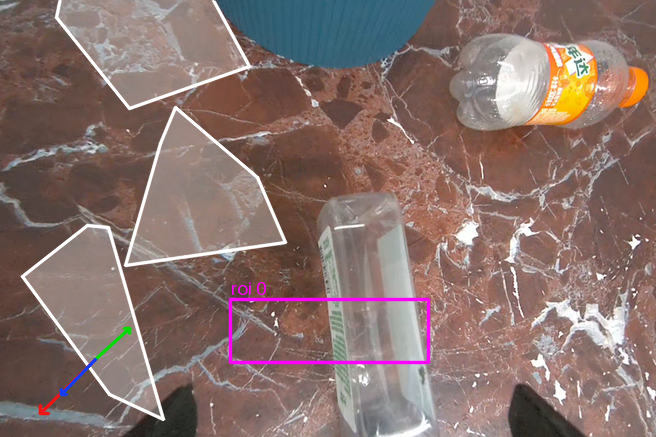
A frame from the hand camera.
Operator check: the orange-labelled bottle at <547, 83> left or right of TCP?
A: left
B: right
B
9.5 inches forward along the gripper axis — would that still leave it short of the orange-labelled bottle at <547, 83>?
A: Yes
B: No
B
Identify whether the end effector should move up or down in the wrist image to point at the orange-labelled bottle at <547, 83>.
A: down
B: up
B
